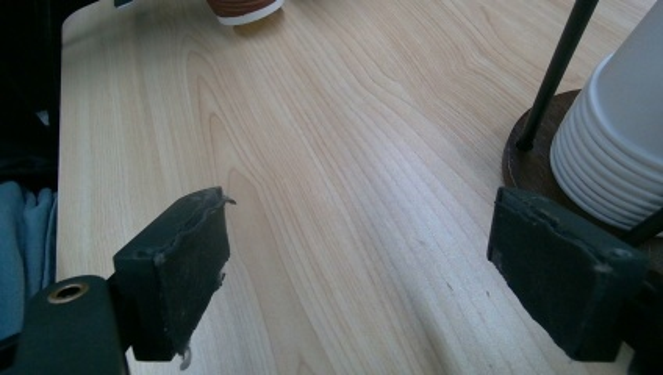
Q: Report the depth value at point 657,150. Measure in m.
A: Somewhere near 0.119 metres.
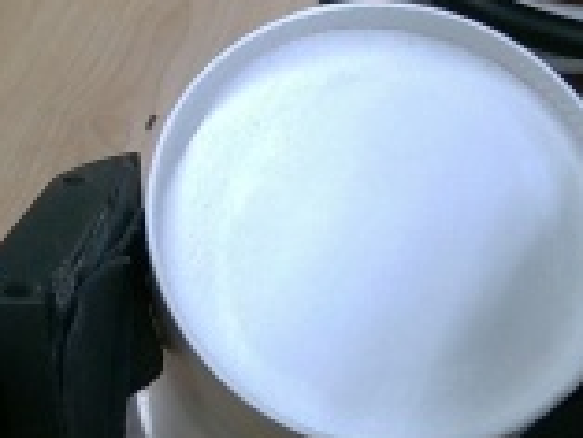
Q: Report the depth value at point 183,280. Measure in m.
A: Somewhere near 0.090 metres.
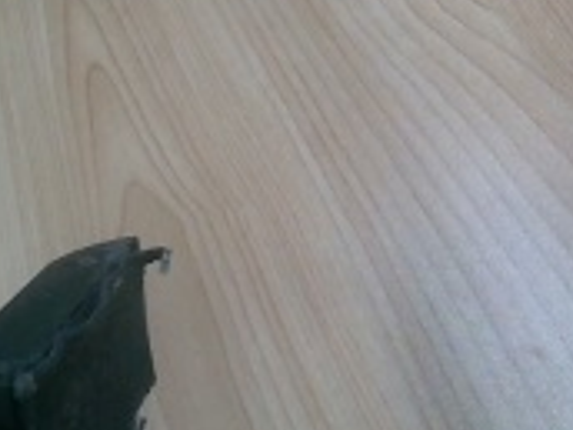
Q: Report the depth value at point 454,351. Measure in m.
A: Somewhere near 0.177 metres.
